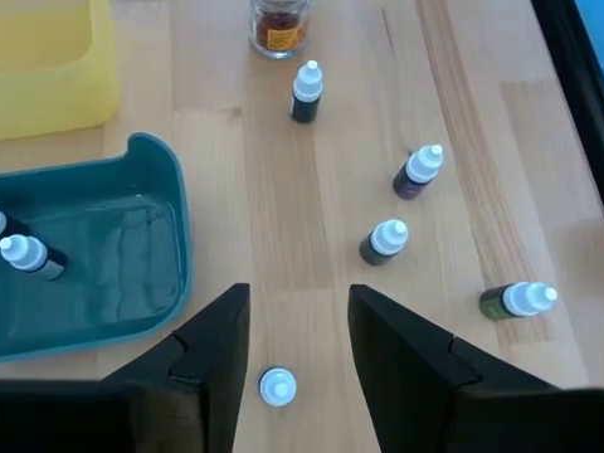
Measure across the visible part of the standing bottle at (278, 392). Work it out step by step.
Physical size ≈ 2.0 cm
Edges: (278, 366), (278, 407)
Apparent size = 407 - 366 = 41 px
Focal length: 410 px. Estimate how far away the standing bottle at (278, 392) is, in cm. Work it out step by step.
Depth = focal length * physical size / apparent size = 410 * 2.0 / 41 = 20.0 cm
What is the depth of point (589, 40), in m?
0.305
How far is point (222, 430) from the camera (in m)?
0.072
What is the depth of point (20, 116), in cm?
25.0
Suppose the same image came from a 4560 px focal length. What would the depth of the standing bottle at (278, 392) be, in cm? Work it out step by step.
Depth = focal length * physical size / apparent size = 4560 * 2.0 / 41 = 222.4 cm
